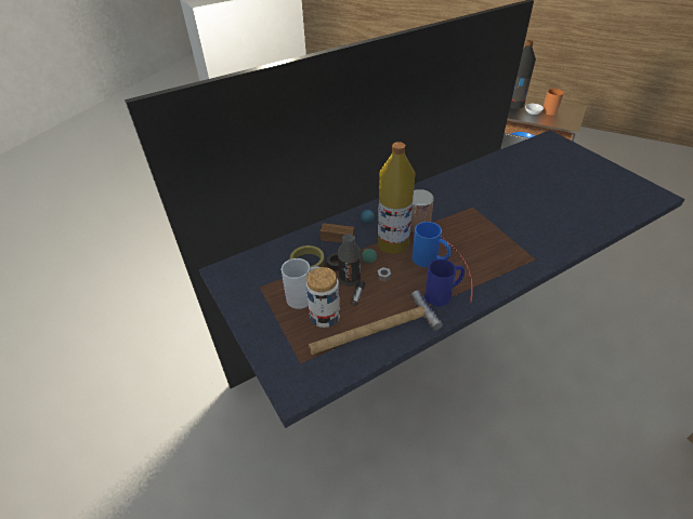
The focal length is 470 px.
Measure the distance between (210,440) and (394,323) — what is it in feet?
3.773

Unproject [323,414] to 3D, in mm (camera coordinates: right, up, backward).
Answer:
(-95, -635, -1939)

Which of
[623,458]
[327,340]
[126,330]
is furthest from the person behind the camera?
[126,330]

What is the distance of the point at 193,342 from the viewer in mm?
2221

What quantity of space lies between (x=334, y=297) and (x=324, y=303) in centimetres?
2.5

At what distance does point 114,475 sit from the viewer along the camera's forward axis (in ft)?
5.849

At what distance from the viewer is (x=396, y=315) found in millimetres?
1118

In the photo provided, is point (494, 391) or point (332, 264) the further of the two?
point (494, 391)

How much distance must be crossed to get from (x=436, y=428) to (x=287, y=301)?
1040 millimetres

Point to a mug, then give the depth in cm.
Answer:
(296, 285), 111.5 cm

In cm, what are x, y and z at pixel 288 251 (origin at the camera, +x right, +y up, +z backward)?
(-16.2, 2.3, -132.6)

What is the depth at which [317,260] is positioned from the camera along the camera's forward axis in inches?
51.10

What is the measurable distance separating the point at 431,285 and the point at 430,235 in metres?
0.191

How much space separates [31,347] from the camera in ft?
7.290

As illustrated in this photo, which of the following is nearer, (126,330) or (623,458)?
(623,458)

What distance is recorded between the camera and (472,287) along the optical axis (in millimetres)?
1205

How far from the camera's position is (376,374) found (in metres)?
1.050

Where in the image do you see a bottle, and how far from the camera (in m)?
(349, 261), 1.160 m

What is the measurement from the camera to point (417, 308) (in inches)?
44.47
